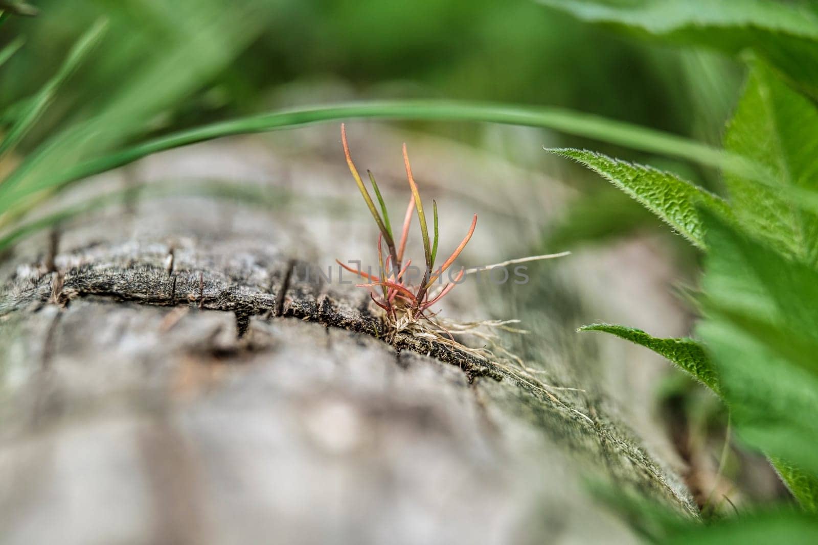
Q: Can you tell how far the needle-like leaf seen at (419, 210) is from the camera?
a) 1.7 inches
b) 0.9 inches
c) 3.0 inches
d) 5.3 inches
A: d
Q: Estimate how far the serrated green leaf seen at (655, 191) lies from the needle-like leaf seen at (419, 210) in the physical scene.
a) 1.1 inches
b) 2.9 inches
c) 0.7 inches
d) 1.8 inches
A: d
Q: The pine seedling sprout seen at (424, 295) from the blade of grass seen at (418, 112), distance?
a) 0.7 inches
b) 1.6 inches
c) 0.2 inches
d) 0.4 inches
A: b
